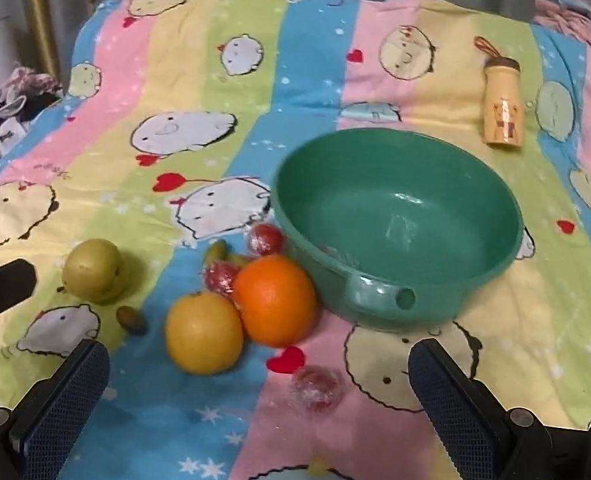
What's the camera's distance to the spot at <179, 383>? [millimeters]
Around 227 millimeters
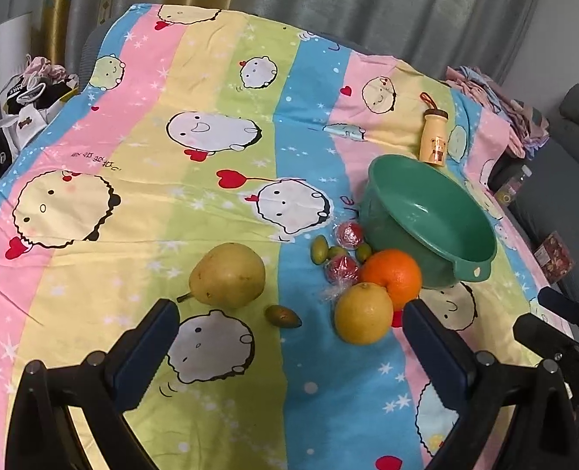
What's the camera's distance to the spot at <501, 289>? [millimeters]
Around 342 millimeters
